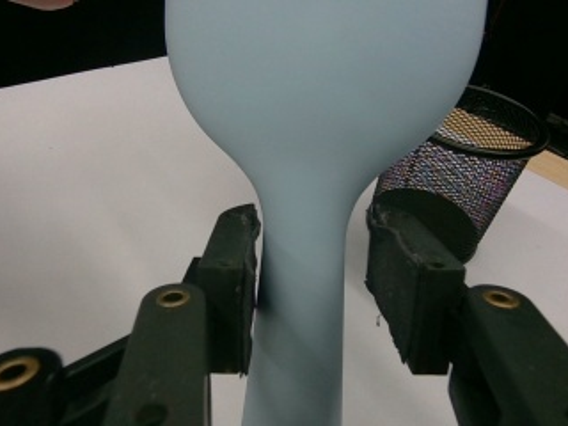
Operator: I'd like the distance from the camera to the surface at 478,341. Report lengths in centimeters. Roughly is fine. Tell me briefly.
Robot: The depth of the surface at 478,341 is 6 cm.
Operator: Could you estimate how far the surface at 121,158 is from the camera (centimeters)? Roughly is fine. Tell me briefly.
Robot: The estimated depth of the surface at 121,158 from the camera is 33 cm.
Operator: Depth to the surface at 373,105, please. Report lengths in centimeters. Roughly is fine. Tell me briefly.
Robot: Along the camera's viewing axis, the surface at 373,105 is 9 cm out.
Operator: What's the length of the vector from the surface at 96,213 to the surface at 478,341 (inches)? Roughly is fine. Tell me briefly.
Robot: Between the surface at 96,213 and the surface at 478,341, the distance is 11 in.
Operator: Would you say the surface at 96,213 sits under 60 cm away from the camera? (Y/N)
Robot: Y
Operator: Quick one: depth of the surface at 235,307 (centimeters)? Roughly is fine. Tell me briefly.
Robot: The range from the camera to the surface at 235,307 is 7 cm.
